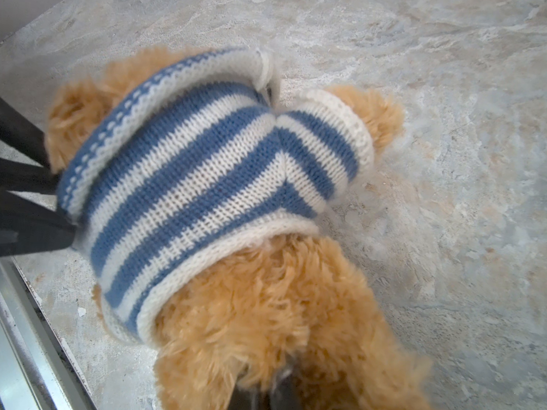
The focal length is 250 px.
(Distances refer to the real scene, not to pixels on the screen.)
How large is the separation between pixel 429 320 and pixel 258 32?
34.3cm

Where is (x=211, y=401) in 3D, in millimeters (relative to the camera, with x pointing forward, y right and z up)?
(83, -22, -66)

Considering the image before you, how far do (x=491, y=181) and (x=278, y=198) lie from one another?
212 mm

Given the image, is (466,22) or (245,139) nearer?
(245,139)

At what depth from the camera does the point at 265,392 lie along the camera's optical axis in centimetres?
6.8

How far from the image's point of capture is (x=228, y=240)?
0.085 meters

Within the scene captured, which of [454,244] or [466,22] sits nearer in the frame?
[454,244]

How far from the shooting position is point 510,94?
251mm

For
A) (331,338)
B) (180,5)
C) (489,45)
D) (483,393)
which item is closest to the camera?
(331,338)

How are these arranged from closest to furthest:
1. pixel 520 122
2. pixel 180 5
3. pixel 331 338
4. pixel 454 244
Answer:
pixel 331 338
pixel 454 244
pixel 520 122
pixel 180 5

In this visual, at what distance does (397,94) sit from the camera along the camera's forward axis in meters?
0.263

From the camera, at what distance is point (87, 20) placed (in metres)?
0.381

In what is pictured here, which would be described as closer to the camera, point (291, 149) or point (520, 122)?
point (291, 149)

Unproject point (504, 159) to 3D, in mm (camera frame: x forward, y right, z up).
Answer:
(222, 192, 35)

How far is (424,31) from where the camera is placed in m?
0.299

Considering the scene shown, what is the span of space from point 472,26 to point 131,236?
38.8 centimetres

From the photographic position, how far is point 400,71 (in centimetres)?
27.6

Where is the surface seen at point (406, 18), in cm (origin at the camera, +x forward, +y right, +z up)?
(31.1, 15.2, 20.0)

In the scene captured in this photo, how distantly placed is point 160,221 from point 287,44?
0.300 m

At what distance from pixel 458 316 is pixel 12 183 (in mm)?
261

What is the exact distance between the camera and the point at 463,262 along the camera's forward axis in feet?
0.618

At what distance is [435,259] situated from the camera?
19.1 cm

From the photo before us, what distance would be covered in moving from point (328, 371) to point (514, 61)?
33.9cm
